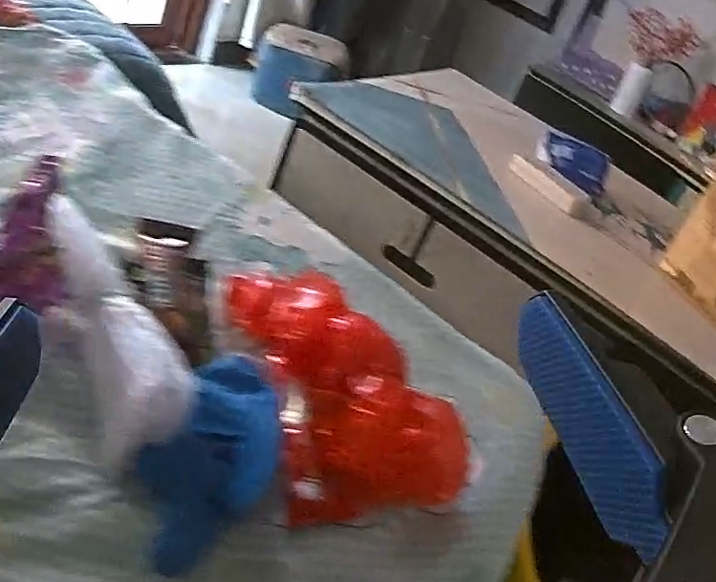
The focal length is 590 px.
<question>Compared to the spot at (37, 52), how much farther from the lens is the spot at (459, 143)? I need it in centimeters.</question>
<answer>65.3</answer>
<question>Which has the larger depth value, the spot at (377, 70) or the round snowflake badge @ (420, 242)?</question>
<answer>Not found</answer>
<question>Tell me how far it is between the spot at (319, 163) and the blue cloth @ (216, 447). I need it in centimeters.</question>
<answer>84.3</answer>
<question>What's the camera depth reading for the spot at (544, 18)? I need it in centimeters.</question>
<answer>223.0</answer>
